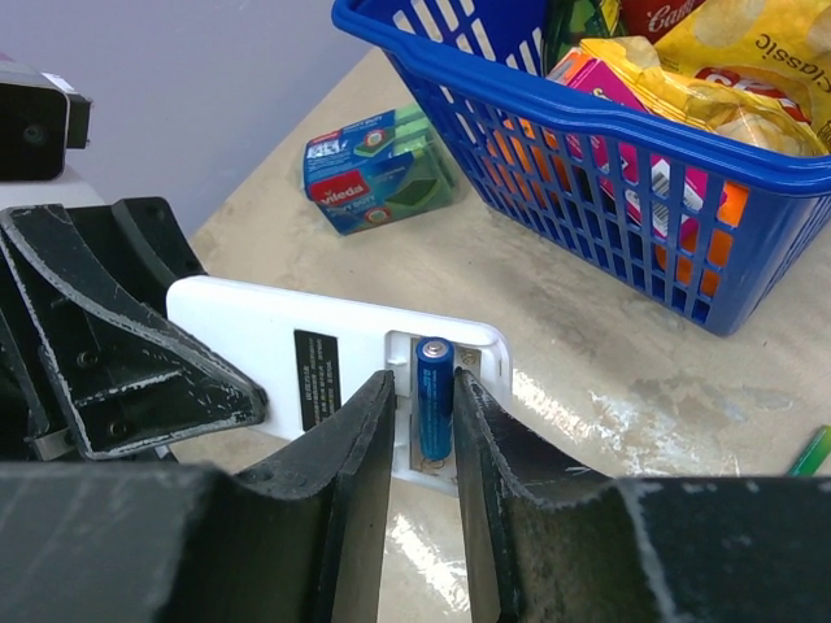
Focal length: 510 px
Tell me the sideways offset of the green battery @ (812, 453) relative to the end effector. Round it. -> right: 22cm
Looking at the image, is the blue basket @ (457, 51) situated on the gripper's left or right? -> right
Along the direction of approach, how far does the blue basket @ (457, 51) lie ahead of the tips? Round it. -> 18cm
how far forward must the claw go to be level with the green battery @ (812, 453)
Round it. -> 4cm
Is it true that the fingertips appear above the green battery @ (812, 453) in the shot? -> yes
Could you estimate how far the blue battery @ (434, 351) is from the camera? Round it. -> 14cm
